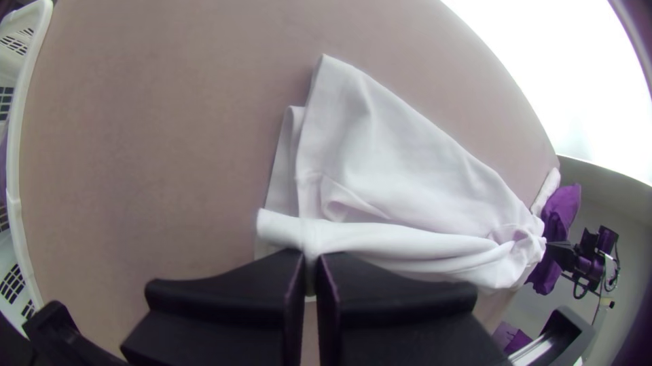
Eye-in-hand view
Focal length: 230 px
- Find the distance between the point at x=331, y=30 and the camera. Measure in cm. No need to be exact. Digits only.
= 17
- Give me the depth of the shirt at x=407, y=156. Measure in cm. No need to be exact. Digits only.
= 20
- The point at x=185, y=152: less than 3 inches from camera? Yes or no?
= No
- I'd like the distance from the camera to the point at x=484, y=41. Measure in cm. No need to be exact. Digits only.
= 22
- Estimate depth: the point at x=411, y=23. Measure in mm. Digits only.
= 185
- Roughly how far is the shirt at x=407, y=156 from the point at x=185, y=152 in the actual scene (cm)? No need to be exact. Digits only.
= 19
